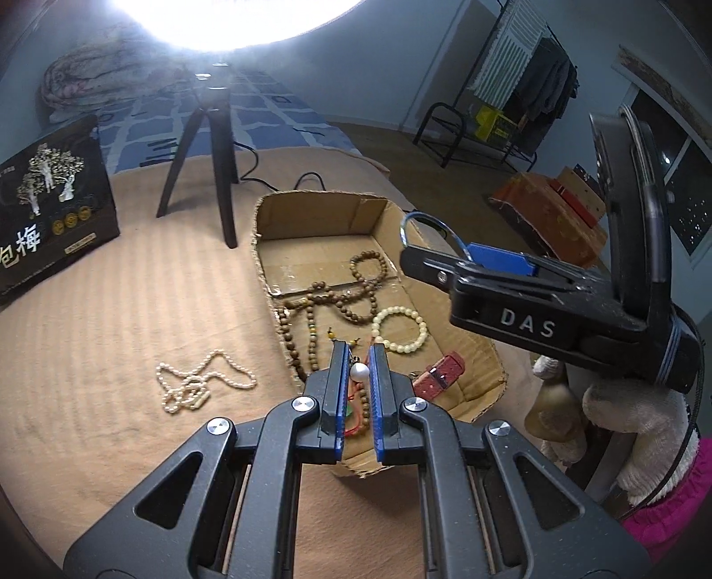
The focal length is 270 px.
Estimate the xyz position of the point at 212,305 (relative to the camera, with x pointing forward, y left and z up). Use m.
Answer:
(0.234, 0.136, -0.024)

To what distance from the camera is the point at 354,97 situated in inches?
59.76

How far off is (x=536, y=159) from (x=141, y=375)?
10.596ft

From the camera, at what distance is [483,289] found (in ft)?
0.299

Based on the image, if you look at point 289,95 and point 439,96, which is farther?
point 439,96

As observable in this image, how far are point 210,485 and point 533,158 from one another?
3238 millimetres

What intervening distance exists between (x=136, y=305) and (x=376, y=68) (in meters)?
1.858

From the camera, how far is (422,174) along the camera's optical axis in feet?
4.659

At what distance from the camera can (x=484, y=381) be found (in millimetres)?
228

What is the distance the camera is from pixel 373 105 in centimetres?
163.0

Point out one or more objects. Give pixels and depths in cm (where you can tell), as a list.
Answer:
- brown bead string (338, 299)
- blue ring (412, 221)
- pearl necklace (203, 385)
- tan bedcover (111, 321)
- white pearl (358, 371): 11.8 cm
- cream bead bracelet (399, 330)

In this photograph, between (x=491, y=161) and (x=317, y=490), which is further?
(x=491, y=161)

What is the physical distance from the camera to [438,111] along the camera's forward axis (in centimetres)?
167.9

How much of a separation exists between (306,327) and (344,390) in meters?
0.165

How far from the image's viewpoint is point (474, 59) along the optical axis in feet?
4.931

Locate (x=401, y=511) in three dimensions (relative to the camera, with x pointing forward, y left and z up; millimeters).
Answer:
(165, -37, -191)

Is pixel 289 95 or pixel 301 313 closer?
pixel 301 313

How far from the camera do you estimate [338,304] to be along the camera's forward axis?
26.6 cm
